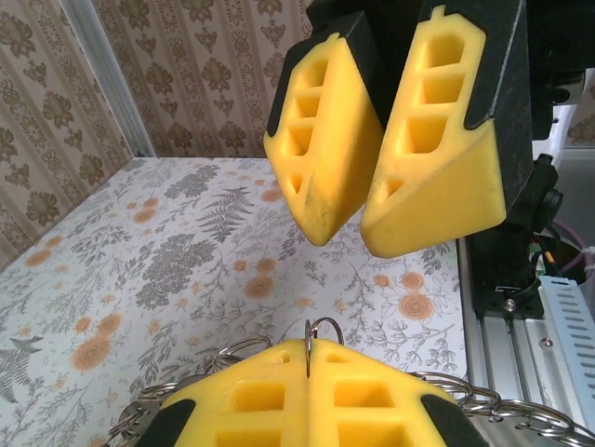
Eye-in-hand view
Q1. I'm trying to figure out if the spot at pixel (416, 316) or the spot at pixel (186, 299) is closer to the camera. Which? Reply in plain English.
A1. The spot at pixel (416, 316), by the look of it.

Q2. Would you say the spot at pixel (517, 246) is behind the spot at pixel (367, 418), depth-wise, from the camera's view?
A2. yes

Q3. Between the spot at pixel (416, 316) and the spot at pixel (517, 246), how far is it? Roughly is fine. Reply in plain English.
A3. Around 14 cm, point to point.

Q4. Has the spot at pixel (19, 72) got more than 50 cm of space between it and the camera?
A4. yes

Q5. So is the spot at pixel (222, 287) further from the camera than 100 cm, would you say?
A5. no

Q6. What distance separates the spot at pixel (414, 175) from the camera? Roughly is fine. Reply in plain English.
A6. Close to 9 cm.

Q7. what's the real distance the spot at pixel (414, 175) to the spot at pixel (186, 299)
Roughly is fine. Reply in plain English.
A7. It's about 46 cm.

